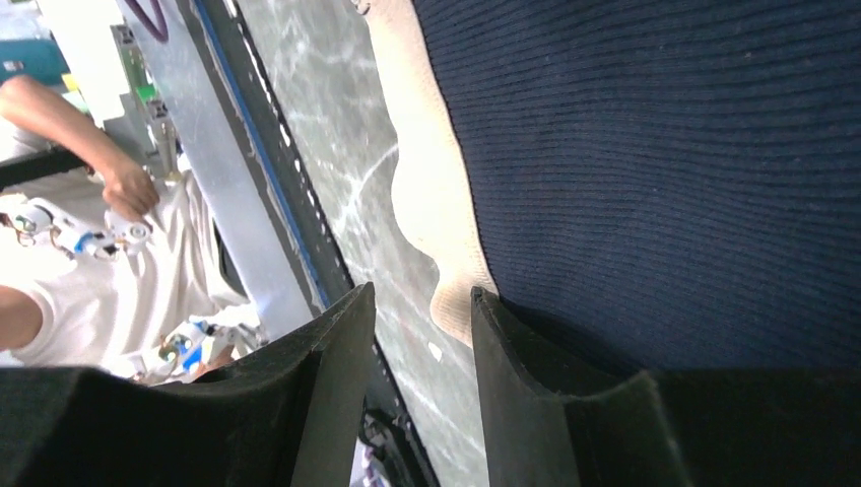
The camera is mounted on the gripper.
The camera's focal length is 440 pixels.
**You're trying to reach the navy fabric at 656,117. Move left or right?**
right

